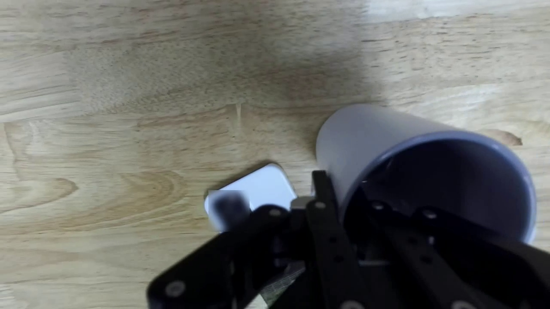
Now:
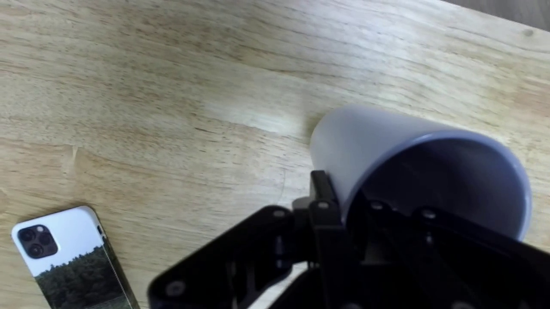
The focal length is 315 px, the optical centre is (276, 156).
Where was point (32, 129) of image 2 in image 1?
[192, 99]
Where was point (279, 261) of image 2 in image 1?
on the gripper
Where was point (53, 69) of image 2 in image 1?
[199, 23]
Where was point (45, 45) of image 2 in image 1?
[185, 0]
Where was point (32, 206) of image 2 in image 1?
[209, 182]
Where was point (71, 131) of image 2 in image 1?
[231, 88]
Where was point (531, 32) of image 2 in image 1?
out of view
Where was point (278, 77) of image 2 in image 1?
out of view
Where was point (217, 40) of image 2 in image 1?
out of view
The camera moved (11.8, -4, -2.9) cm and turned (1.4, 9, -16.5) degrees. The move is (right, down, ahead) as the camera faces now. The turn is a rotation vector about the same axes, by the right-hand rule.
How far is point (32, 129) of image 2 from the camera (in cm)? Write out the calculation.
In image 1: (192, 99)
Lens distortion: small
With the camera's turn undone = (192, 99) rotated by (-1.4, -9, 16.5) degrees = (158, 74)
Parallax in x = 158 - 32 = 126 px
Pixels from centre = 158 - 276 = -118 px
Depth = (focal length * move right - pixels from centre * move ahead) / parallax = (315 * 11.8 - (-118) * (-2.9)) / 126 = (3717 - 342.2) / 126 = 3374.8 / 126 = 26.8 cm
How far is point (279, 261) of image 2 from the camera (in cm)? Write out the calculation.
In image 1: it moves with the camera, so can't triangulate
Estimated depth: about 12.3 cm
